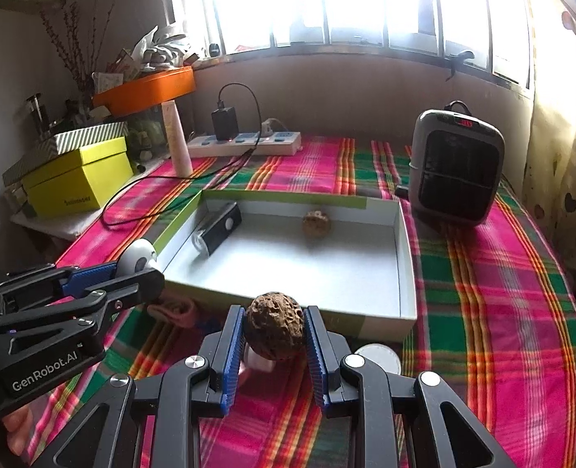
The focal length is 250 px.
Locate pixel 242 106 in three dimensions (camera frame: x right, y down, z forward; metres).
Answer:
(-0.116, -0.340, 0.607)

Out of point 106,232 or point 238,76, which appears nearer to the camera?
point 106,232

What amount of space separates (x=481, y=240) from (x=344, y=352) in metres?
0.281

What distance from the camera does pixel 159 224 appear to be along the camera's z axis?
32.1cm

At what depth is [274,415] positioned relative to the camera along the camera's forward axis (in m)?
0.138

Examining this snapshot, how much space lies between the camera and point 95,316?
84 mm

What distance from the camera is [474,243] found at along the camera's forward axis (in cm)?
24.6

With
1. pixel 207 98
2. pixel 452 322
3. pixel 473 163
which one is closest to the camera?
pixel 452 322

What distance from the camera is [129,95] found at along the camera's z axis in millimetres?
444

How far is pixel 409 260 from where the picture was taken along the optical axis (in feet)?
0.637

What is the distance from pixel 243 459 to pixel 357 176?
0.381 meters

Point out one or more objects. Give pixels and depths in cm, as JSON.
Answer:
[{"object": "walnut", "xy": [273, 325], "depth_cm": 9.9}]

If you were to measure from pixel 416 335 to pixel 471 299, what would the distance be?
0.248 ft

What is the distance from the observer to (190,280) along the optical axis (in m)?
0.234

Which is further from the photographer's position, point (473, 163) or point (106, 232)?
point (106, 232)

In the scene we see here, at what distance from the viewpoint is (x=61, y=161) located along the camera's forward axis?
12.68 inches

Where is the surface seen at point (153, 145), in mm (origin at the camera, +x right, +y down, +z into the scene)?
(-334, -229, 549)

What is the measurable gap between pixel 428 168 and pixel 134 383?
30.9 cm
